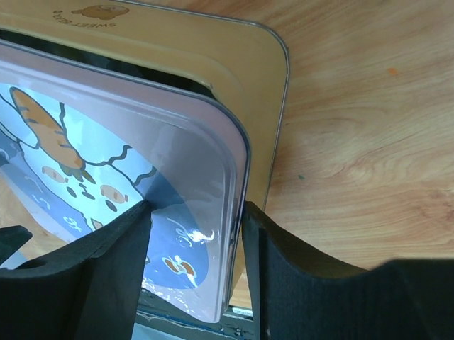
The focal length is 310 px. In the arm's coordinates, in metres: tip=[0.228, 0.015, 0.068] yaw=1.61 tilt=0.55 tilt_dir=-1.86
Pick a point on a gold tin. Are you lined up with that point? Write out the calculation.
Gold tin: at (250, 64)
Where the gripper would land: (195, 208)
Error right in the picture ≈ 0.010 m
Error up in the picture ≈ 0.064 m
Picture right, in the arm's axes = (cos(yaw), sin(yaw)) = (cos(1.61), sin(1.61)) = (-0.039, 0.999)
Picture up, in the arm's axes = (-sin(yaw), cos(yaw)) = (-0.999, -0.039)
Move = error right × picture right + error up × picture up = 0.010 × (-0.039, 0.999) + 0.064 × (-0.999, -0.039) = (-0.064, 0.007) m
New position = tip + move = (0.228, 0.015) + (-0.064, 0.007) = (0.164, 0.022) m
Length of the move = √((-0.064)² + 0.007²) = 0.064 m
Lined up (within 0.02 m)? 0.064 ≥ 0.02, so no
